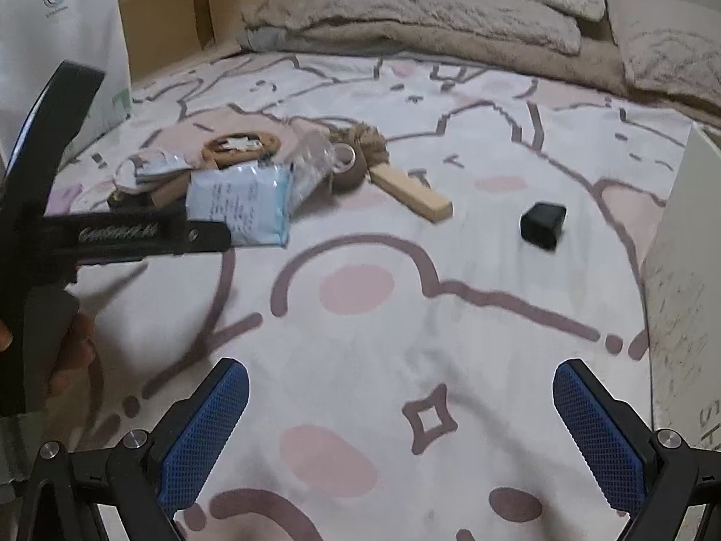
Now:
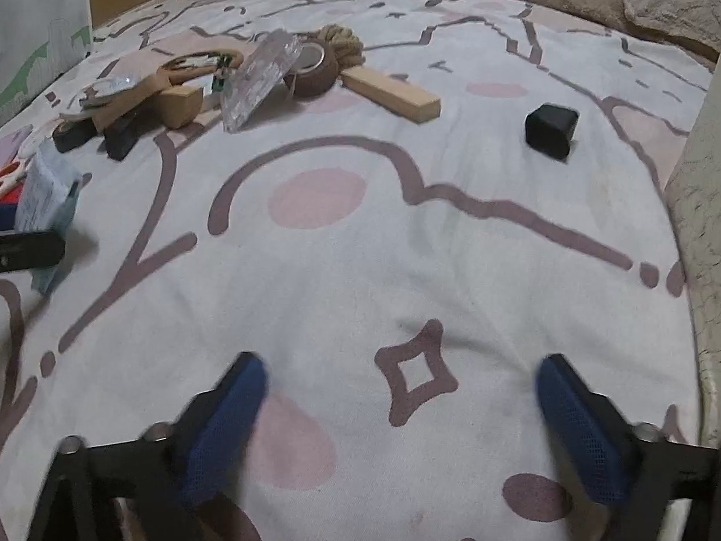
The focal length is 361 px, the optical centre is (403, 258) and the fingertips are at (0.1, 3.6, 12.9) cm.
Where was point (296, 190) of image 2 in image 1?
[340, 282]
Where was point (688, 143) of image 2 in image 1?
[659, 226]
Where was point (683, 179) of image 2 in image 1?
[653, 260]
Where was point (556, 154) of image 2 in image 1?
[545, 245]
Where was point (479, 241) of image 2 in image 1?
[478, 324]
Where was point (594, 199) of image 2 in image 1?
[572, 285]
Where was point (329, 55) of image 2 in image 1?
[358, 154]
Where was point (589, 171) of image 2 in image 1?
[571, 260]
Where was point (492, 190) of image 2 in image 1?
[490, 283]
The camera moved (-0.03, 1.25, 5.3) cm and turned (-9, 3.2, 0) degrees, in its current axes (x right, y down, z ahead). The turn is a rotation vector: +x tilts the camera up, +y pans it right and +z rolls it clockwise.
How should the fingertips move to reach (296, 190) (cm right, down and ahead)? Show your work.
Same point in image 1: (340, 282)
Lens distortion: too large to triangulate
Depth by eye: about 16.3 cm
Right of the camera: about -5.0 cm
Down from the camera: about -3.2 cm
From the fingertips = (right, down, depth) - fingertips = (-5.0, -3.2, 16.3) - (0.1, 3.6, 12.9) = (-5.1, -6.8, 3.4) cm
Between the fingers? no
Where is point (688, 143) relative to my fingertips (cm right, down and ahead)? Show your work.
Same point in image 1: (659, 226)
Lens distortion: too large to triangulate
Depth by eye: about 15.2 cm
Right of the camera: about 16.5 cm
Down from the camera: about -6.7 cm
From the fingertips = (right, down, depth) - fingertips = (16.5, -6.7, 15.2) - (0.1, 3.6, 12.9) = (16.4, -10.3, 2.3) cm
Between the fingers? no
